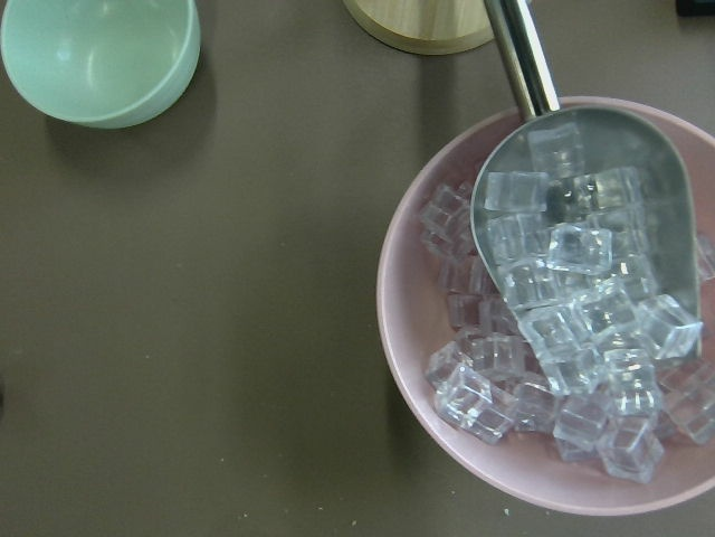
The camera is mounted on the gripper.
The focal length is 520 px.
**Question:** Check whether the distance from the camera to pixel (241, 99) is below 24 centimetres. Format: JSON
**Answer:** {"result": false}

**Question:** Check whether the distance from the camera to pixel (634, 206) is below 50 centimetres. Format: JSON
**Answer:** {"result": true}

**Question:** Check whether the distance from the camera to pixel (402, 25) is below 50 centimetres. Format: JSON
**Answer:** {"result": true}

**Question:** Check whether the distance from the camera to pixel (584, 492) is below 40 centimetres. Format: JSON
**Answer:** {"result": true}

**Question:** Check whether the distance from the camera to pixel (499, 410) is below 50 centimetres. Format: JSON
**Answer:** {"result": true}

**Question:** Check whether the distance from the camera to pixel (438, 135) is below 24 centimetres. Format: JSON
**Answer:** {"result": false}

